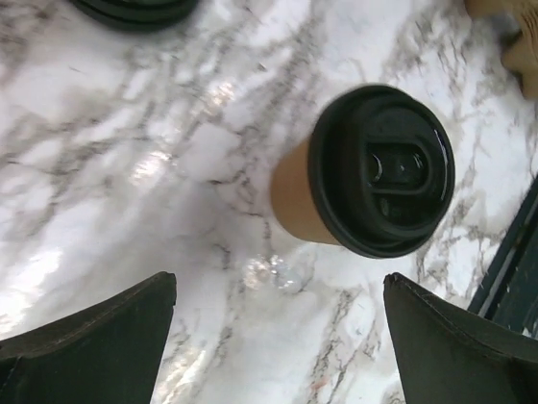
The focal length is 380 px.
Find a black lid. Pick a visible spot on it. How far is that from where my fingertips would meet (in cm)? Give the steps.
Where the fingertips would meet: pixel (278, 283), depth ~ 14.9 cm
Black lid: pixel (380, 151), depth ~ 17.8 cm
Ahead = object depth - fingertip depth = 17.8 - 14.9 = 2.9 cm
Right of the fingertips ~ 4.7 cm
Down from the fingertips ~ -5.8 cm
Total distance = sqrt(ahead**2 + right**2 + down**2) = sqrt(2.9**2 + 4.7**2 + (-5.8)**2) = 8.0 cm
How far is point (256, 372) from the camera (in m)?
0.25
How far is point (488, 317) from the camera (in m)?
0.36
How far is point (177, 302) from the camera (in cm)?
23.2
